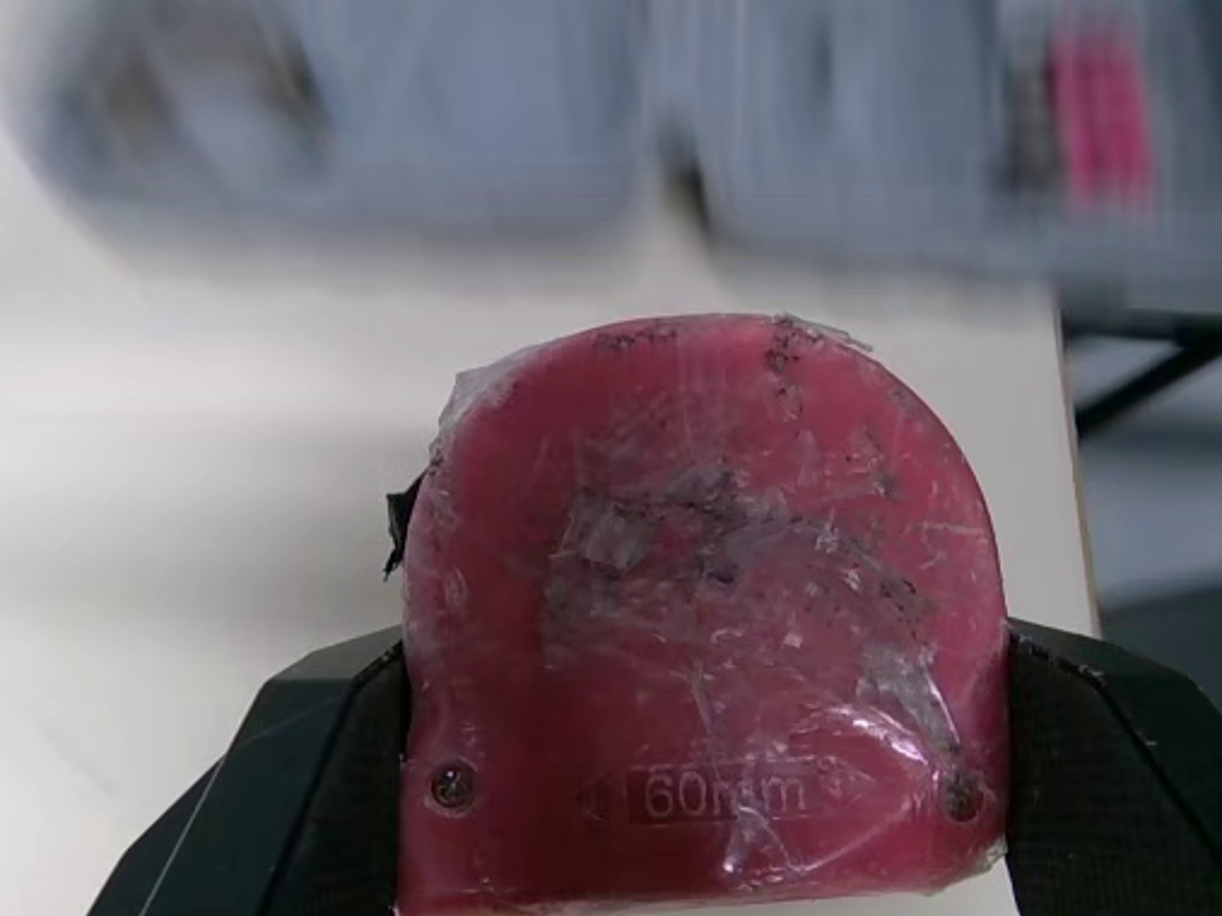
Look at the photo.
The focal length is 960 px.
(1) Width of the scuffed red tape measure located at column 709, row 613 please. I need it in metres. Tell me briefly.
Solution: Roughly 0.06 m.
